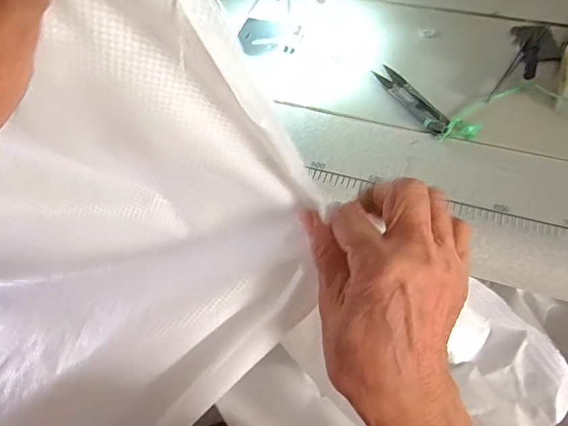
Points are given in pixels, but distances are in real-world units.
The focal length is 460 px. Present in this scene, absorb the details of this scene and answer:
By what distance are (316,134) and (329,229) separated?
0.573 feet

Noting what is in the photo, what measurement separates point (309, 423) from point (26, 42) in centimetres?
35.0

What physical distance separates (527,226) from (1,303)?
41.2 cm

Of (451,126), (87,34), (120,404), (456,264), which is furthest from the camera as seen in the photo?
(451,126)

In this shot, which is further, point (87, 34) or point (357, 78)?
point (357, 78)

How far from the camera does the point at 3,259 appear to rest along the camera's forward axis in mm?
365

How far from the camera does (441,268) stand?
0.237 meters

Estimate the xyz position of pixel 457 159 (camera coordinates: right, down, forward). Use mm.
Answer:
(145, -44, 387)

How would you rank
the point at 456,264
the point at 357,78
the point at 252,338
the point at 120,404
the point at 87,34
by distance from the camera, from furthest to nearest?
the point at 357,78 > the point at 120,404 > the point at 252,338 > the point at 456,264 > the point at 87,34

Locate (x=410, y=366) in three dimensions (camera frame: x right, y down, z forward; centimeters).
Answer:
(6.4, 7.8, 23.4)

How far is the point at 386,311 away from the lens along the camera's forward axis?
227 millimetres

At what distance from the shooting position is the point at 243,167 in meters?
0.247

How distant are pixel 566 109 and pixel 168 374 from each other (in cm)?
39.0

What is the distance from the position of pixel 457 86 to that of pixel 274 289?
27.9cm

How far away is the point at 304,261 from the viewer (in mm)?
271

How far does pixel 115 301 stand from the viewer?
31.7cm

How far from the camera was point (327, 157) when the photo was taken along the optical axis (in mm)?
398

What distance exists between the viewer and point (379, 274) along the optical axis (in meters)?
0.223

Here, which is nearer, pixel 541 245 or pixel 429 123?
pixel 541 245

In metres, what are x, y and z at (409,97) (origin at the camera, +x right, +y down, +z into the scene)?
(0.116, -0.106, 0.426)

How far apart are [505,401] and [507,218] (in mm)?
238

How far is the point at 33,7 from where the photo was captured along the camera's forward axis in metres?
0.150

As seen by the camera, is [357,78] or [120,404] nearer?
[120,404]
